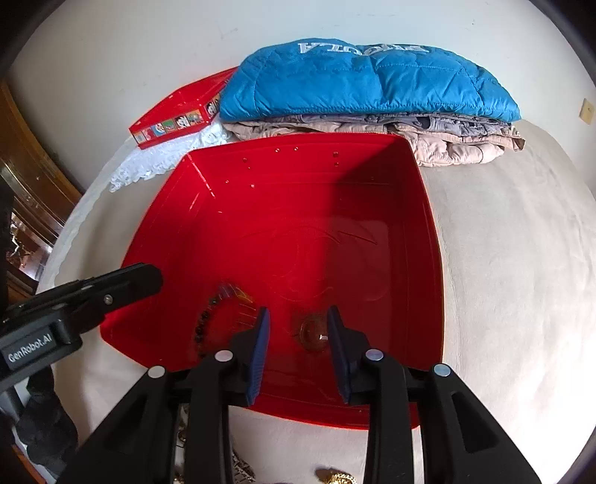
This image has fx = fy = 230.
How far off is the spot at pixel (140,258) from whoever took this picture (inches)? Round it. About 7 in
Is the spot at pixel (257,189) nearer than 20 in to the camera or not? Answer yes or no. Yes
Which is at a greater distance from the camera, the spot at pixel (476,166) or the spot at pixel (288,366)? The spot at pixel (476,166)
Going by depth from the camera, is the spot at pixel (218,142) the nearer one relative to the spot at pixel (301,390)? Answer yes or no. No
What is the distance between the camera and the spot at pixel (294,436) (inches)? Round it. About 5 in
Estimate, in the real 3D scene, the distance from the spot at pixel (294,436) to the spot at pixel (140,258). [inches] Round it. About 8 in
